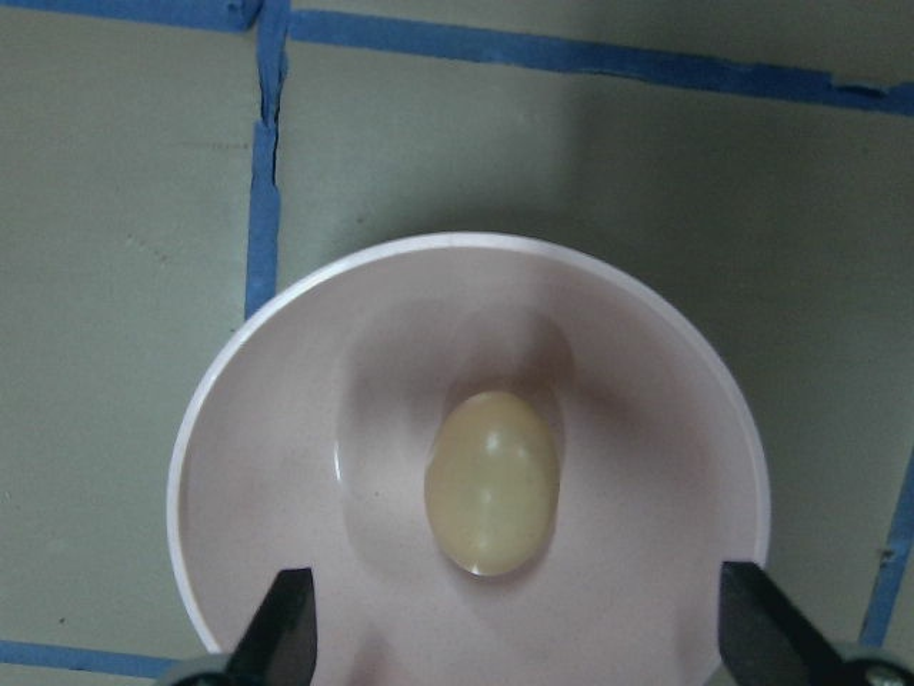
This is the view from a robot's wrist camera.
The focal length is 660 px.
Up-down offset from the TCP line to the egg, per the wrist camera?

up 0.7 inches

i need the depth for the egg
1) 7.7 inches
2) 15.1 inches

1

